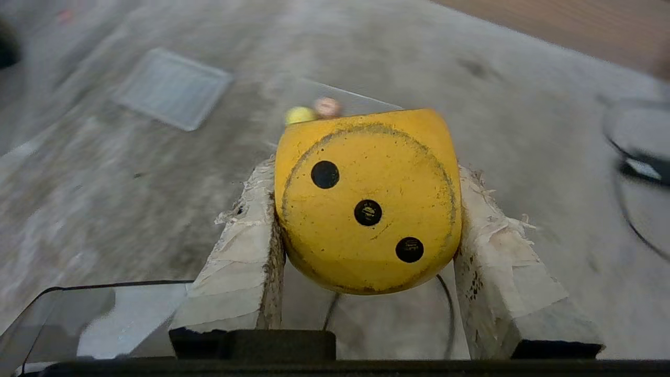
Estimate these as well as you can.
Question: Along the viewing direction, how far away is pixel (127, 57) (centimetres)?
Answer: Looks like 93.4 centimetres.

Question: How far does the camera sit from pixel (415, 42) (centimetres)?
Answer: Pixel (415, 42) sits about 85.0 centimetres away.

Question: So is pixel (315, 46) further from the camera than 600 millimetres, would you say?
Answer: yes

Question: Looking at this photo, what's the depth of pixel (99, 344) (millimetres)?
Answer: I'd estimate 421 millimetres.

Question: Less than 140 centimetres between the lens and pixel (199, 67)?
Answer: yes

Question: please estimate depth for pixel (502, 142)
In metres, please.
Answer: 0.730 metres or so.

